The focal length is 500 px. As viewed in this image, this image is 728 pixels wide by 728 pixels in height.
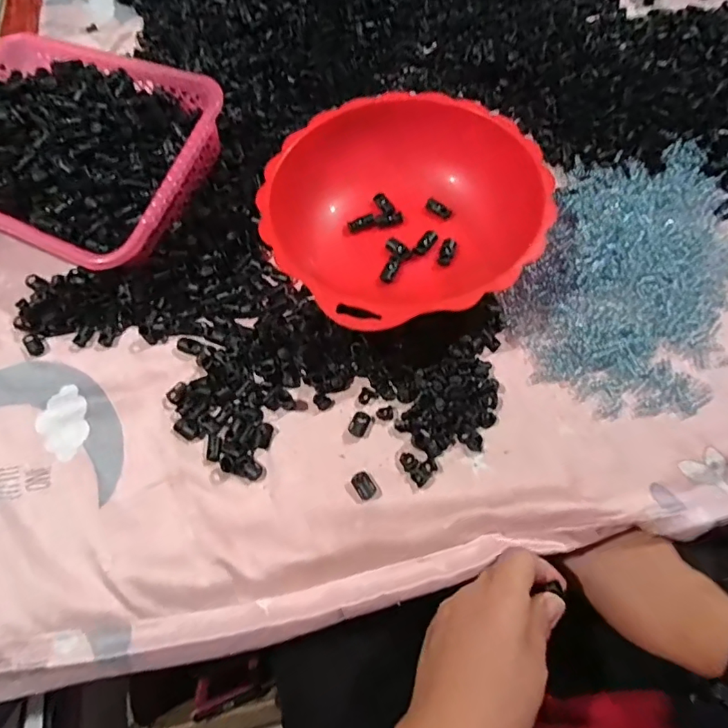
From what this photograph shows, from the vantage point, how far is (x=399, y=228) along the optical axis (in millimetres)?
489

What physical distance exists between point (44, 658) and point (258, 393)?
0.24 metres

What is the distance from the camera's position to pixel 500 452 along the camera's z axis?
1.354ft

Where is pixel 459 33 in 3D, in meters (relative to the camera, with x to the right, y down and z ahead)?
(0.117, -0.406, 0.586)

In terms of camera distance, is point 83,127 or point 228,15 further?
point 228,15

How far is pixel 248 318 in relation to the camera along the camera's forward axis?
462mm

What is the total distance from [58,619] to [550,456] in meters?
0.39

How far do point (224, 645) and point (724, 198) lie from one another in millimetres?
593

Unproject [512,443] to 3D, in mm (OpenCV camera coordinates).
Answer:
(118, 62, 415)

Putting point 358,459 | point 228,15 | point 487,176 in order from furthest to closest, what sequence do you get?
point 228,15 > point 487,176 > point 358,459

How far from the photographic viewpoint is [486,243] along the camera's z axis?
46.2 cm

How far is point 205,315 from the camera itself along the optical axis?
0.46 meters

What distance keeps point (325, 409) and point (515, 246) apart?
220 millimetres

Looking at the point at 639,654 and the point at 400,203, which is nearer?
the point at 639,654

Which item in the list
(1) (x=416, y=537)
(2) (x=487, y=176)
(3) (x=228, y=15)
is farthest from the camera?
(3) (x=228, y=15)

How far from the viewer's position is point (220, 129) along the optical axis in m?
0.52

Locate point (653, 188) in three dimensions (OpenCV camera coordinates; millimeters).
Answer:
(285, -174, 491)

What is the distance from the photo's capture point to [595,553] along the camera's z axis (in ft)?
1.32

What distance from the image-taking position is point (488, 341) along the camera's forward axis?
1.440ft

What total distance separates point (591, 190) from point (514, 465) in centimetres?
28.6

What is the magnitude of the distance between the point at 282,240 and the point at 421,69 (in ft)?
1.07

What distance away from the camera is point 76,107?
44.7cm

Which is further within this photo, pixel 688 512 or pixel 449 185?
pixel 449 185
